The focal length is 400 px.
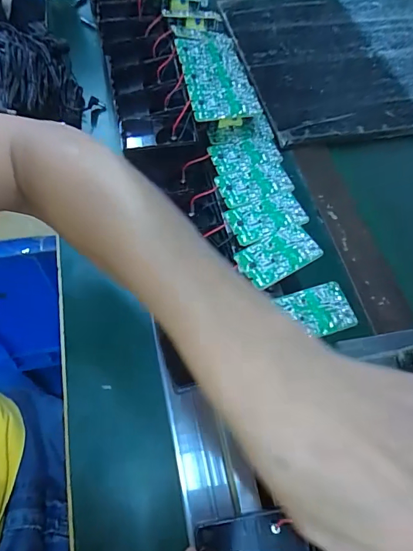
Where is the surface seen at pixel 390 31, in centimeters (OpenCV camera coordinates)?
(29.1, -38.5, 64.7)

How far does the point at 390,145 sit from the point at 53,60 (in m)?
0.44

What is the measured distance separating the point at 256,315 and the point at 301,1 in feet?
2.20

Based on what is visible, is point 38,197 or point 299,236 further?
point 299,236

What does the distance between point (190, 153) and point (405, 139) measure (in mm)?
327

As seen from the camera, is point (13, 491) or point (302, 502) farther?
point (13, 491)

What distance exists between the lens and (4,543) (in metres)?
0.36

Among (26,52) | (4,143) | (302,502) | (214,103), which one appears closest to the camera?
(302,502)

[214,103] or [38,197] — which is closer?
[38,197]

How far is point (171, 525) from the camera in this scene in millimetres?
313

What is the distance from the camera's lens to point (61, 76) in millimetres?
515

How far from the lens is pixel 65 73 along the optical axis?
52.0 cm

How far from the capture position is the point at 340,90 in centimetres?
56.4

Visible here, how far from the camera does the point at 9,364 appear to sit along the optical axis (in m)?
0.70

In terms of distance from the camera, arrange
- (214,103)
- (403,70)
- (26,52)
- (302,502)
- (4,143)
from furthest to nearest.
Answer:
(403,70), (26,52), (214,103), (4,143), (302,502)

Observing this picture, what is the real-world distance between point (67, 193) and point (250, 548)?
25.1cm

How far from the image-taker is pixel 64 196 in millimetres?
251

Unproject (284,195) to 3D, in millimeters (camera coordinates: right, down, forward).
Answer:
(68, -70, 353)

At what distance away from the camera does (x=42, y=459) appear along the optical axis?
422 millimetres

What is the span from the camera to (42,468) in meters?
0.41

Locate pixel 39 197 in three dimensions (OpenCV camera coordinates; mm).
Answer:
(-109, -50, 259)

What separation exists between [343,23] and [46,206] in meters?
0.60

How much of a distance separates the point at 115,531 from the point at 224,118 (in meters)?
0.37
